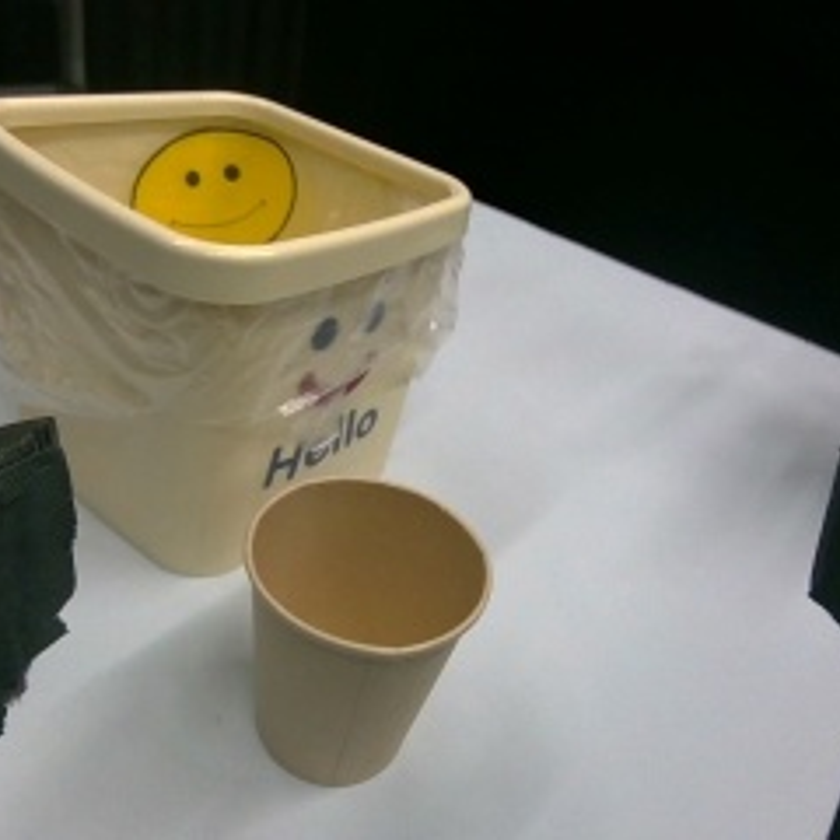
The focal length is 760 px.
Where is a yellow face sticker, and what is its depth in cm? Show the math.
Location: (215, 183)
Edges: (143, 165), (293, 202)
Size in pixels = √((293 - 143)² + (202 - 165)²) = 154 px
True size ≈ 7.4 cm
Depth = focal length · true size / size in pixels = 760 · 7.4 / 154 = 36.5 cm
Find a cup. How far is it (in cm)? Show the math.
Location: (369, 565)
Edges: (361, 479), (381, 773)
Size in pixels = √((381 - 361)² + (773 - 479)²) = 295 px
True size ≈ 9.8 cm
Depth = focal length · true size / size in pixels = 760 · 9.8 / 295 = 25.2 cm
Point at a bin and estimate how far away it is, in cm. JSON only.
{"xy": [141, 187], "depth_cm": 36.4}
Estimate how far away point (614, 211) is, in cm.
110.1
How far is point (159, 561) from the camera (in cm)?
31.4
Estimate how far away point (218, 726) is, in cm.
26.2
